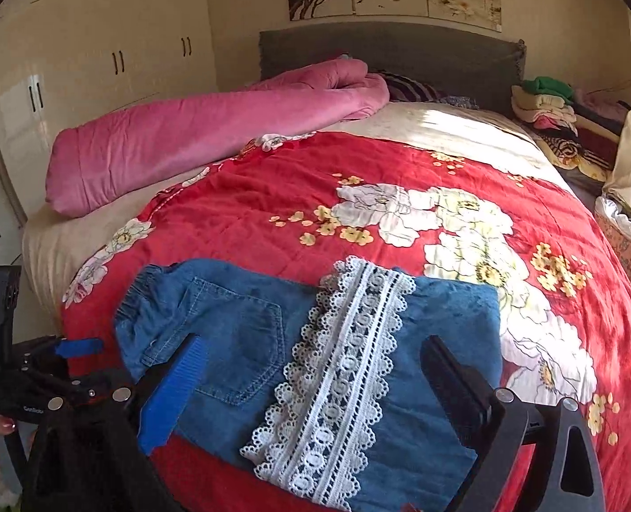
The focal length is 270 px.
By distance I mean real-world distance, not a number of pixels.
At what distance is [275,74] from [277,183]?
6.967 feet

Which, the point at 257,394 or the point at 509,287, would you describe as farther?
the point at 509,287

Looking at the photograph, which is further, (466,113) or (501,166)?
(466,113)

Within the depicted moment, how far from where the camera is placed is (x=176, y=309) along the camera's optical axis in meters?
0.232

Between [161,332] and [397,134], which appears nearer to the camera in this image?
[161,332]

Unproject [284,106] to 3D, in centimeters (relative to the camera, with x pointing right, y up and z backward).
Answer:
(-9.1, 45.6, -73.4)

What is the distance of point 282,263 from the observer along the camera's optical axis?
31.9 cm

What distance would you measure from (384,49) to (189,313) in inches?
84.55

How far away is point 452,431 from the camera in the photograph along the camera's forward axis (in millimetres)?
146

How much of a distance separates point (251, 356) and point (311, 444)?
88 millimetres

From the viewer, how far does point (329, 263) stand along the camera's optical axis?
31.4 centimetres

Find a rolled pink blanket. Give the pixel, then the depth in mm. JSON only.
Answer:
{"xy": [209, 127], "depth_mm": 624}

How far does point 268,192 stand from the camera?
0.423 meters

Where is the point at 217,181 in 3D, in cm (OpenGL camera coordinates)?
(-18.1, 14.0, -46.8)

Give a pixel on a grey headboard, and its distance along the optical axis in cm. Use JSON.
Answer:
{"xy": [404, 47], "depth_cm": 147.1}

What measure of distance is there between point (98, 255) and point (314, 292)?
382 millimetres

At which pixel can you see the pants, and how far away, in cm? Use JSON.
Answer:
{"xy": [245, 335], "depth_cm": 22.2}

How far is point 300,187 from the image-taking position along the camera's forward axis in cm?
44.0

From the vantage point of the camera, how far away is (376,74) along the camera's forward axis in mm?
1391

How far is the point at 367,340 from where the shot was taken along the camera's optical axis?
203 mm
